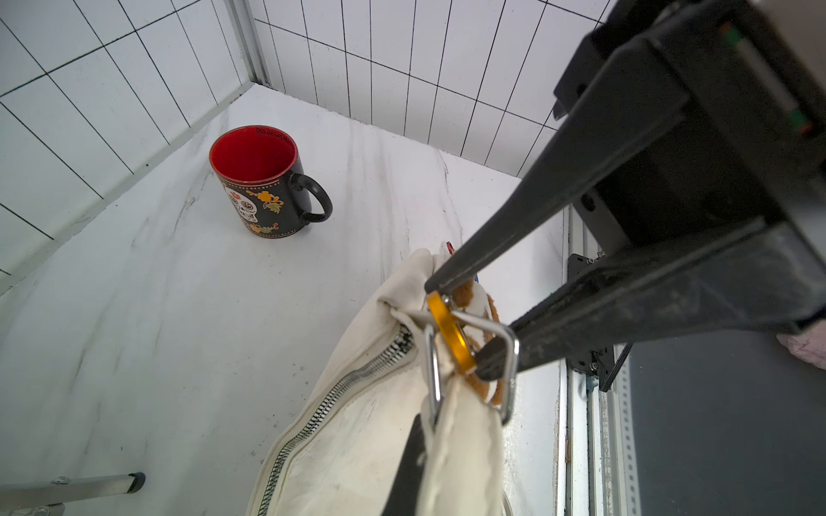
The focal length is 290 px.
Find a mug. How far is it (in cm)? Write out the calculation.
Location: (254, 155)
Edges: (232, 202), (300, 161)
Apparent size = sqrt((300 - 232)^2 + (202 - 161)^2) = 79 px
Physical size: about 9.8 cm
Depth = focal length * physical size / apparent size = 290 * 9.8 / 79 = 36.0 cm
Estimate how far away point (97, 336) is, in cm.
33.3
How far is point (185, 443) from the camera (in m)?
0.301
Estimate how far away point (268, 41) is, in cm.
59.5
